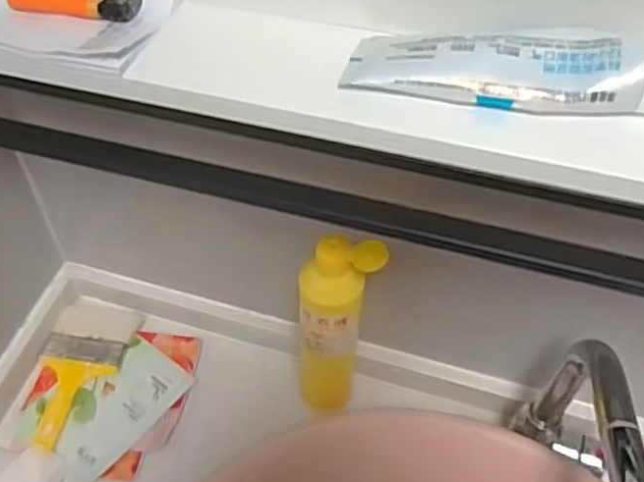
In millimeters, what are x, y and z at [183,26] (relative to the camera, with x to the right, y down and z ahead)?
(-85, -130, 410)

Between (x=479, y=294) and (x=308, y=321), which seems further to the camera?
(x=479, y=294)

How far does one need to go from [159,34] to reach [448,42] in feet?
0.55

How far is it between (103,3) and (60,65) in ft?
0.18

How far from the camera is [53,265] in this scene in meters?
0.72

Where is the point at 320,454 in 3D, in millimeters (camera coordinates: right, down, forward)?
(-3, 197, 609)

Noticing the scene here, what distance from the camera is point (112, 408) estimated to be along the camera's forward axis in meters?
0.66

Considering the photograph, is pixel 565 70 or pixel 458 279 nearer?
pixel 565 70

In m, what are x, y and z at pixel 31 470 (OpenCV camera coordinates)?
(-0.279, 0.221, 0.612)

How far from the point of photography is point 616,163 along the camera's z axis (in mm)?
443

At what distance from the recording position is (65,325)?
0.74 meters

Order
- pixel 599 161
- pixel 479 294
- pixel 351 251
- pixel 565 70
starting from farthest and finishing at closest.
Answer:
pixel 479 294, pixel 351 251, pixel 599 161, pixel 565 70

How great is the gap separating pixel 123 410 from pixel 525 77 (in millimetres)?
503

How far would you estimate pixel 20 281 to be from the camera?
2.219 feet

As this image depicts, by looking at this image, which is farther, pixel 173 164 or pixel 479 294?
pixel 479 294

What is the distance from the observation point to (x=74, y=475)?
0.62 m

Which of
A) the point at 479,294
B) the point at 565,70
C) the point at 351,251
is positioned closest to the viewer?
the point at 565,70

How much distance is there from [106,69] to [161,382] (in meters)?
0.39

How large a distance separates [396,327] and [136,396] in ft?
0.90

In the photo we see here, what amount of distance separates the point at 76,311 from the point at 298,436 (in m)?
0.32

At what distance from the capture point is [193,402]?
2.222ft

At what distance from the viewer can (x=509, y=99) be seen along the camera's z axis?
351mm

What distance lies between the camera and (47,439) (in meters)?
0.64
